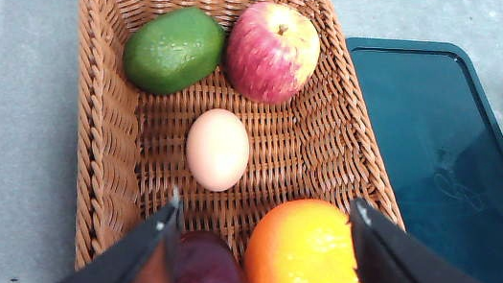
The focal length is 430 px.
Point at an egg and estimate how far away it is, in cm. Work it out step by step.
Position in the image: (218, 149)
Endpoints: (217, 108), (217, 191)
Span in pixels = 191 − 108 = 83 px
Physical span ≈ 5.9 cm
Depth = focal length × physical span ÷ span in pixels = 430 × 5.9 ÷ 83 = 30.6 cm
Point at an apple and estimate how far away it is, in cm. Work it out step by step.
Position in the image: (273, 52)
Endpoints: (242, 94), (298, 12)
Span in pixels = √((298 − 242)² + (94 − 12)²) = 99 px
Physical span ≈ 7.7 cm
Depth = focal length × physical span ÷ span in pixels = 430 × 7.7 ÷ 99 = 33.4 cm
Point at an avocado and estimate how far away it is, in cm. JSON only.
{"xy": [174, 50], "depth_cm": 30.1}
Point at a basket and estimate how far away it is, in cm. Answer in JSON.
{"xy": [108, 118], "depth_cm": 27.2}
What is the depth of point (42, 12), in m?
0.35
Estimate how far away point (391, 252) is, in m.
0.09
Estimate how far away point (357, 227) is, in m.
0.11
